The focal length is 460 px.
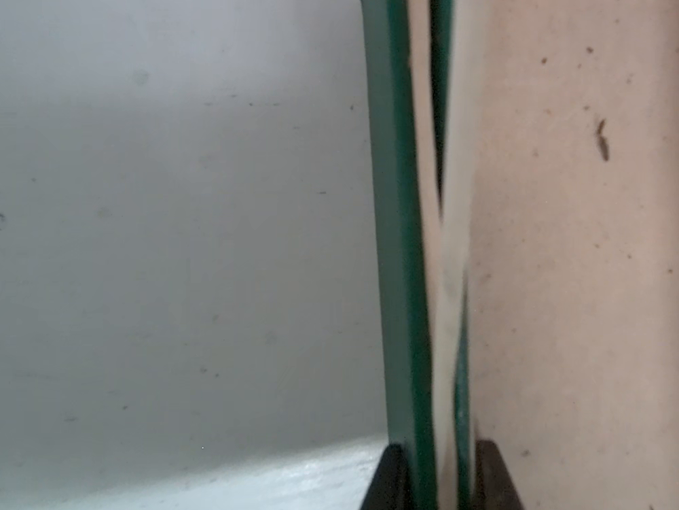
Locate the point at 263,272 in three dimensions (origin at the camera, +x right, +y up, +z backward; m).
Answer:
(-0.018, -0.003, -0.128)

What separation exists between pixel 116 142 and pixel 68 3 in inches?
1.27

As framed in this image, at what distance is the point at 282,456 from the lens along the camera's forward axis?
13.4 centimetres

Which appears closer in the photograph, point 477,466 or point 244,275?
point 477,466

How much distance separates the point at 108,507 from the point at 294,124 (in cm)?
10.0

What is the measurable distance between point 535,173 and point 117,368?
4.34 inches

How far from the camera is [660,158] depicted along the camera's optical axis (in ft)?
0.259

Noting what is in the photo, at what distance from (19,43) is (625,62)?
13.7 centimetres

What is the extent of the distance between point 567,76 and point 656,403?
6.7cm

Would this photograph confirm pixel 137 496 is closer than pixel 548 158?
No

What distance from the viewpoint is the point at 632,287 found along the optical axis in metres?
0.084

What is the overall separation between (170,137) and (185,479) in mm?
81

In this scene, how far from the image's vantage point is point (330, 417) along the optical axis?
13.3 centimetres

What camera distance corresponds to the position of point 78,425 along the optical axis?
0.134 m

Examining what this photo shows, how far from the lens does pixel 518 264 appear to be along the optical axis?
0.276 feet

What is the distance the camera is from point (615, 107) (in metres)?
0.078

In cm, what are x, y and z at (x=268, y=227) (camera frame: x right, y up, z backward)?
(-1.7, 0.7, -12.7)

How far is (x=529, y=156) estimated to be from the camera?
0.080 metres

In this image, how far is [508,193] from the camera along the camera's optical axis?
82 millimetres

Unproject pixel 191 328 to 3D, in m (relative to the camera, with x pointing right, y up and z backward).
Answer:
(-0.035, -0.017, -0.130)

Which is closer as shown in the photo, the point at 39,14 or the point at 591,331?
the point at 591,331
